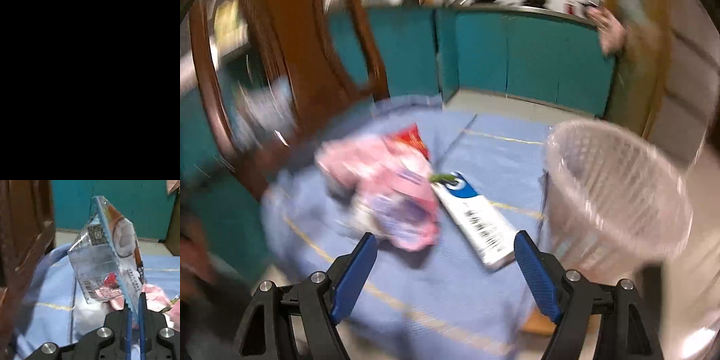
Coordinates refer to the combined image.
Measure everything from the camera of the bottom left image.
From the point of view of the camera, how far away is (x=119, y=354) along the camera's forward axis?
0.234 feet

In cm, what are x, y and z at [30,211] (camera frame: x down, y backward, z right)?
(-10.3, -30.8, -11.4)

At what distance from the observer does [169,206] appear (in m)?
1.599

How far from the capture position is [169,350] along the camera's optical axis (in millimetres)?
68

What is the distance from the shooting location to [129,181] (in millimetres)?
1511

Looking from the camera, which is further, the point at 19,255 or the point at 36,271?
the point at 36,271

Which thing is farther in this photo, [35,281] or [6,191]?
[35,281]

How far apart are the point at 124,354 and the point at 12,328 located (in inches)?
6.61

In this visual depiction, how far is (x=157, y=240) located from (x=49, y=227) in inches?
64.64

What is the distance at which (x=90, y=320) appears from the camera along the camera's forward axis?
0.788ft

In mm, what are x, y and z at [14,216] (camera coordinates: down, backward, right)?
(-73, -238, -113)

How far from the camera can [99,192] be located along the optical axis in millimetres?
1579

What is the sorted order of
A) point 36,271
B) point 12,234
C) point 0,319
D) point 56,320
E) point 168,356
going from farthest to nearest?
point 36,271 → point 56,320 → point 12,234 → point 0,319 → point 168,356

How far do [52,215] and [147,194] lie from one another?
141.6 centimetres

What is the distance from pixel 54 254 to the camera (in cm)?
45.6

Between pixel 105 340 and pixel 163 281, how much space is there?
37.1 centimetres

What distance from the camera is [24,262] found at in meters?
0.264
